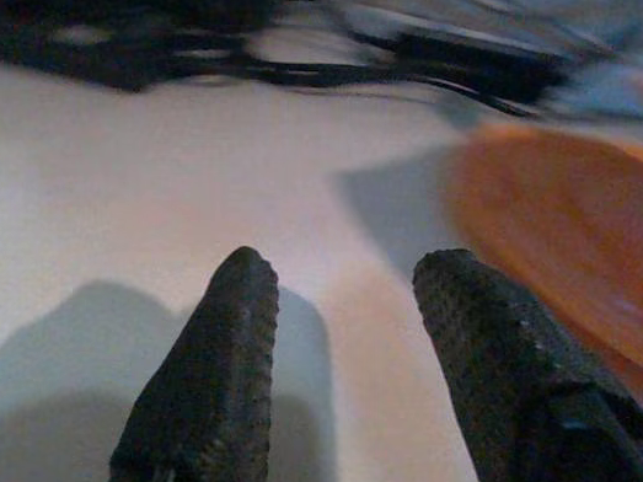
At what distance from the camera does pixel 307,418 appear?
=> 0.104 m
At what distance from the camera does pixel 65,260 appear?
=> 0.133 m
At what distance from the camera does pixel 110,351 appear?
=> 0.112 m
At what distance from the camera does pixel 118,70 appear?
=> 0.230 m
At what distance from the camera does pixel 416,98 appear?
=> 0.293 m
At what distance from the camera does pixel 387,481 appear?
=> 0.093 m
